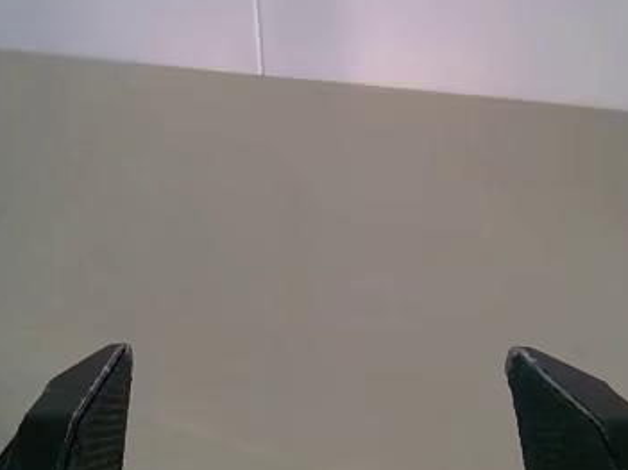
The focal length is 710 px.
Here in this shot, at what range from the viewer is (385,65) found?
0.564 metres

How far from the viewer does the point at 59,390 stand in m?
0.083

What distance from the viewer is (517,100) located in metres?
0.560

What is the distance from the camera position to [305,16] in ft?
1.860
